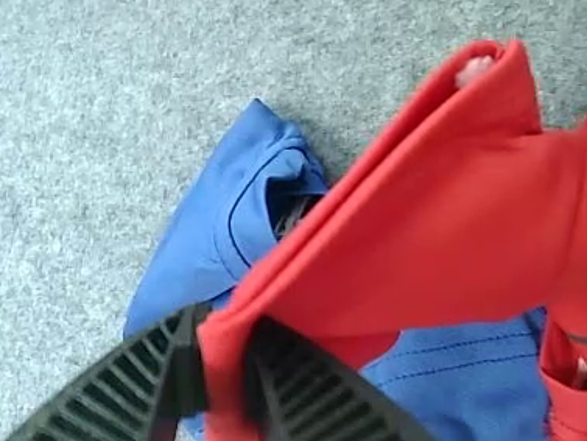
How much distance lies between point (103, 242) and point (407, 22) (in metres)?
0.183

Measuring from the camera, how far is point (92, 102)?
378 millimetres

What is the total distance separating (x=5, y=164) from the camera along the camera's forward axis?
398 mm

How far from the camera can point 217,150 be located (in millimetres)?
303

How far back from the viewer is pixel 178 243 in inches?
10.97

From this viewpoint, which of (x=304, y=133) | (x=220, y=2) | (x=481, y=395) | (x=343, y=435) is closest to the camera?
(x=343, y=435)

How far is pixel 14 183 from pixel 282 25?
0.179m

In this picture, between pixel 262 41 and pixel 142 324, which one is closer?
pixel 142 324

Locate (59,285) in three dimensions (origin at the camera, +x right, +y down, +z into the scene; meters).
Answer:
(-0.122, 0.034, 0.363)

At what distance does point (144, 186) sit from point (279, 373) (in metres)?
0.254

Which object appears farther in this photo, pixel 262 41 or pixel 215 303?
pixel 262 41

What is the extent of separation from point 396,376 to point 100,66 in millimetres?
246

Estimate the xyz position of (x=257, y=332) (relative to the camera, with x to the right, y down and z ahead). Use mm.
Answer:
(-6, 20, 126)

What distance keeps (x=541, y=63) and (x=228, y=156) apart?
13.0cm

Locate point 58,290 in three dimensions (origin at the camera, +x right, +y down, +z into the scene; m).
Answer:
(-0.123, 0.037, 0.363)

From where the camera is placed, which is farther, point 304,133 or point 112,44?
point 112,44

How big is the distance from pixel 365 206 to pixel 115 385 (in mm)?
52

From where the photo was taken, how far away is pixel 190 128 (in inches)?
13.63

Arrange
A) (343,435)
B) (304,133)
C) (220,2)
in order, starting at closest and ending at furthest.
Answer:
(343,435), (304,133), (220,2)

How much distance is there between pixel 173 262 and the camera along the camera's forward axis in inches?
10.66

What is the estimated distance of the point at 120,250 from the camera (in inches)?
13.79

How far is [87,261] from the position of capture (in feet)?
1.175

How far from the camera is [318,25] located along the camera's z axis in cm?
32.6
